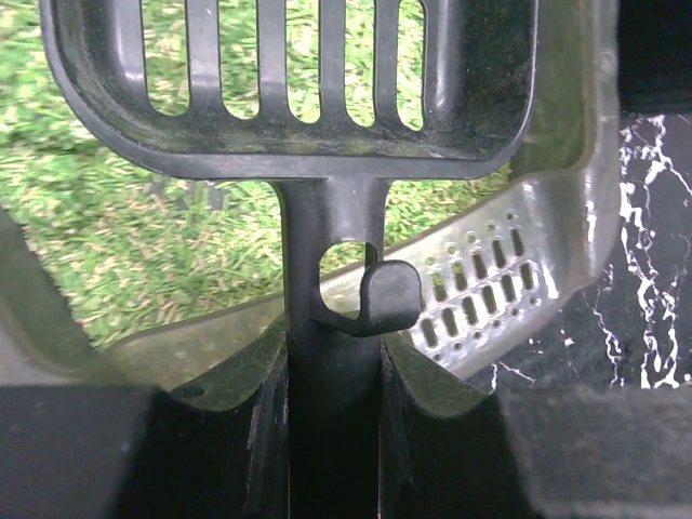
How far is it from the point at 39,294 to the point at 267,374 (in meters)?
0.128

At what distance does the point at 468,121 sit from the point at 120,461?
11.0 centimetres

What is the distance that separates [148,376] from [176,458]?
114mm

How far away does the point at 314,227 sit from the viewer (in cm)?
9.1

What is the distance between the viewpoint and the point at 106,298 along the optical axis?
185mm

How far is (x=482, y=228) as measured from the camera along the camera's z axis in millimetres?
175

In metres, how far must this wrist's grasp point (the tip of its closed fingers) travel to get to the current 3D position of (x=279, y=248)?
0.072

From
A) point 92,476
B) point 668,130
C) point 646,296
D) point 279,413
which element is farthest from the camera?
point 646,296

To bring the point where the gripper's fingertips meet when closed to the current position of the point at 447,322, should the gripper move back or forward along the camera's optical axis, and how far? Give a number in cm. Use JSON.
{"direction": "forward", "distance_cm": 2.6}

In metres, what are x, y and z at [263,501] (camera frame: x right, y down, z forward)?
(-0.013, 0.043, 0.075)

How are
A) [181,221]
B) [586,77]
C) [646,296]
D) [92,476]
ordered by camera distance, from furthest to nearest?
[646,296]
[181,221]
[586,77]
[92,476]

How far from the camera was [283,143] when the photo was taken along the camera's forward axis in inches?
3.72

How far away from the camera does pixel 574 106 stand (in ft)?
0.620

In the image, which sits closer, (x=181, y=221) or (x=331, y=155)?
(x=331, y=155)

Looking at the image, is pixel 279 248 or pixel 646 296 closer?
pixel 279 248

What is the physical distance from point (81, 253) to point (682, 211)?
38.4cm

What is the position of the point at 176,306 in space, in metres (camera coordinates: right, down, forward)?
(-0.076, 0.021, 0.200)

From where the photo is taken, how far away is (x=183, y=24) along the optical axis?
0.167 m

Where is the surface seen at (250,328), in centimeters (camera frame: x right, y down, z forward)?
(-3.3, 2.5, 15.8)

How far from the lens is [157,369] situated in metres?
0.147

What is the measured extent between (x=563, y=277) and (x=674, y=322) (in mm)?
225

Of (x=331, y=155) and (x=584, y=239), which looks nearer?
(x=331, y=155)

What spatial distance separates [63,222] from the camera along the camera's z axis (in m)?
0.170

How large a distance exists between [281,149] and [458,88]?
2.46 inches

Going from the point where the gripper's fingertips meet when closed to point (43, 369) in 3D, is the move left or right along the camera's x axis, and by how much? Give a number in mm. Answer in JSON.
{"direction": "left", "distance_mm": 82}

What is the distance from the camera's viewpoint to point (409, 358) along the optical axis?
97 millimetres

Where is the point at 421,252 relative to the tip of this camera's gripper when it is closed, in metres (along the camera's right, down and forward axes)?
(0.035, -0.023, 0.021)
